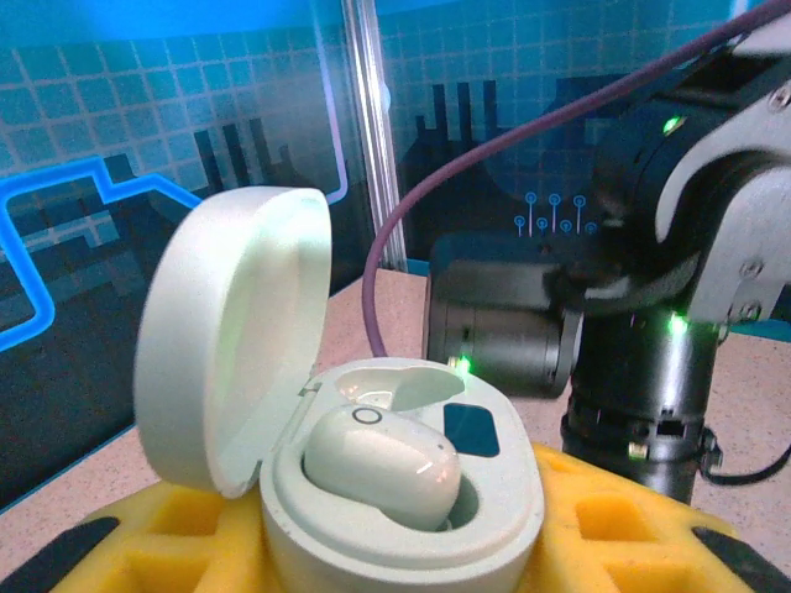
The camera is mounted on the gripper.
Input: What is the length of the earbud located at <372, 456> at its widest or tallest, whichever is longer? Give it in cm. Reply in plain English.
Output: Estimated 2.0 centimeters.
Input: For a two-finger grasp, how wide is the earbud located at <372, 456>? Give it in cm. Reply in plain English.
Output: It's about 1.2 centimeters across.
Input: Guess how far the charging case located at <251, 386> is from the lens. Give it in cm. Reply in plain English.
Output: 7.8 centimeters.
